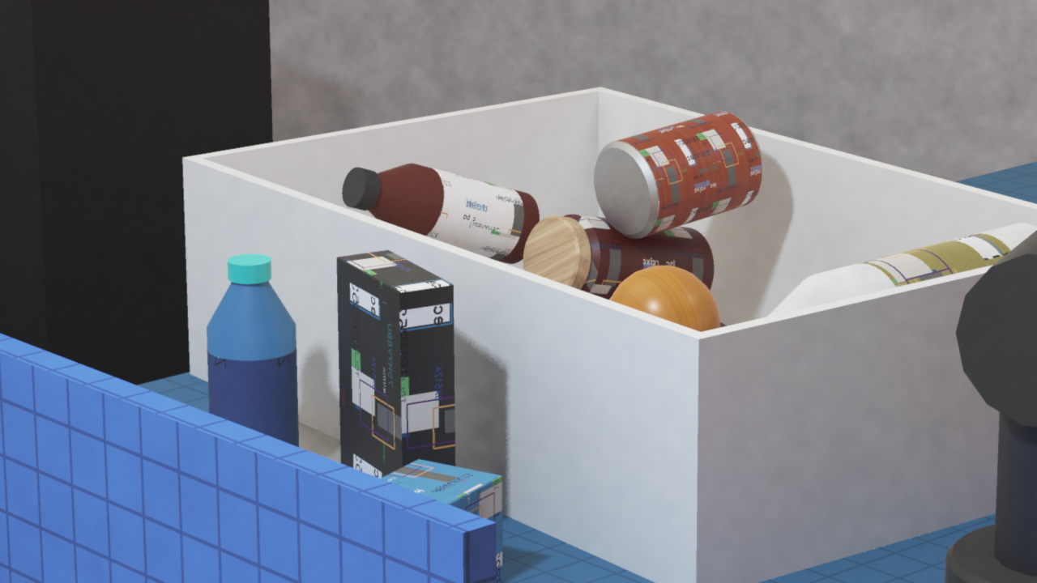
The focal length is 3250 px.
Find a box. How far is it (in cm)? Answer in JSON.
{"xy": [394, 363], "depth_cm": 206.9}
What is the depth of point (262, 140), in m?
4.555
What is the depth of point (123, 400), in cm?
165.8
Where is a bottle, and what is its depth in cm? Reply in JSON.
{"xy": [446, 208], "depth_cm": 238.6}
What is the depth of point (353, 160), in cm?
251.8
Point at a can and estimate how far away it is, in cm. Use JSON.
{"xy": [678, 174], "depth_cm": 237.8}
